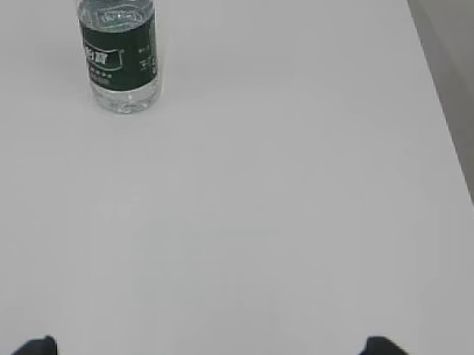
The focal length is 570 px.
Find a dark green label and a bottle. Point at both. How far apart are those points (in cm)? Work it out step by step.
Dark green label: pixel (121, 58), depth ~ 43.8 cm
Bottle: pixel (117, 12), depth ~ 41.4 cm
Offset across the image ~ 2.6 cm
Depth offset = 43.8 - 41.4 = 2.4 cm
Straight-line distance = sqrt(offset across the image**2 + depth offset**2) = sqrt(2.6**2 + 2.4**2) = 3.5 cm
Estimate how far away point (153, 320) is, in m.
0.371
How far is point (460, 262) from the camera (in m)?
0.406
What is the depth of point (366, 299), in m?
0.385
